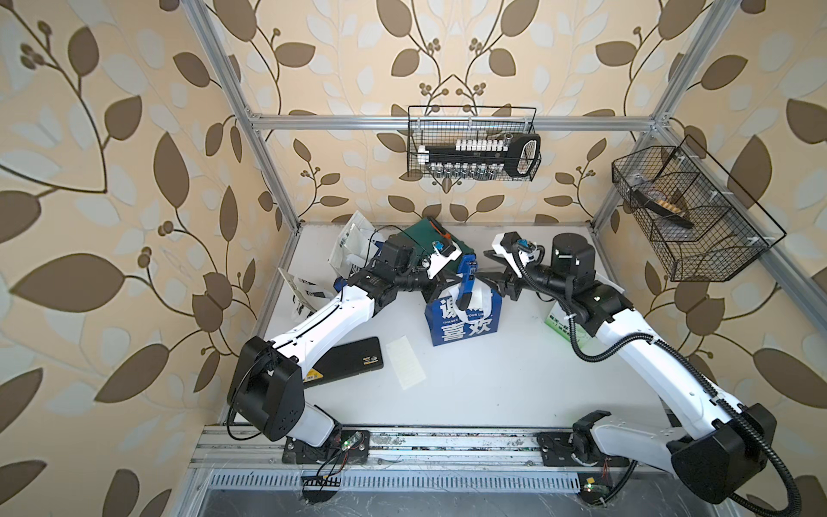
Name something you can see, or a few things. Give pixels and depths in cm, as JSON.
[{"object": "white receipt", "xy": [409, 371], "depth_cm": 88.1}, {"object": "dark object in right basket", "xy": [653, 207], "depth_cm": 75.2}, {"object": "black socket tool set", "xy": [514, 156], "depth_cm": 85.3}]
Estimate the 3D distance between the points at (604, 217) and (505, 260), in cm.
80.7
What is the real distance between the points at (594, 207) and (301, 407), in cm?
117.2
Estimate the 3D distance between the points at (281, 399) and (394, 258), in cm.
30.2
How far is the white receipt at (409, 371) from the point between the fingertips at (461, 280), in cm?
31.1
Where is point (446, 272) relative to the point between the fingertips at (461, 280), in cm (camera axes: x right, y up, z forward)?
-3.8, 2.1, -3.7
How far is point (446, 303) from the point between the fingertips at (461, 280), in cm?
9.4
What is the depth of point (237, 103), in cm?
87.9
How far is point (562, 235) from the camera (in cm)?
57.8
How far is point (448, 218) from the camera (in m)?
1.25
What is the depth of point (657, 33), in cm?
77.5
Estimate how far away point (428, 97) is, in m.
0.89
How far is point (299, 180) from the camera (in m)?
1.12
